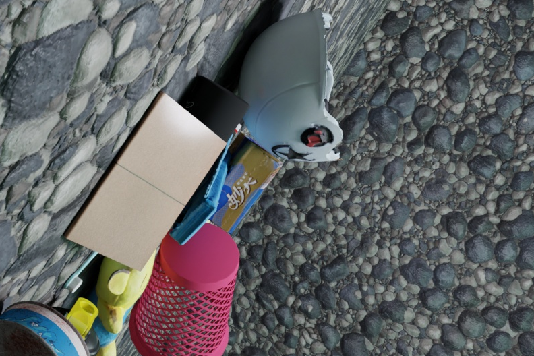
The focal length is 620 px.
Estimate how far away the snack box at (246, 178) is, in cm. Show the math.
Edge pixels: (262, 148), (210, 221)
Physical size ≈ 16.6 cm
Size in pixels = √((262 - 210)² + (221 - 148)²) = 90 px
Distance = focal length × physical size / size in pixels = 620 × 16.6 / 90 = 114.4 cm
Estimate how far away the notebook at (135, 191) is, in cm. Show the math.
Edge pixels: (195, 116), (101, 254)
Physical size ≈ 21.3 cm
Size in pixels = √((195 - 101)² + (254 - 116)²) = 167 px
Distance = focal length × physical size / size in pixels = 620 × 21.3 / 167 = 79.1 cm
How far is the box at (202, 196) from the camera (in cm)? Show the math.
Edge pixels: (236, 134), (170, 236)
Physical size ≈ 19.8 cm
Size in pixels = √((236 - 170)² + (236 - 134)²) = 121 px
Distance = focal length × physical size / size in pixels = 620 × 19.8 / 121 = 101.5 cm
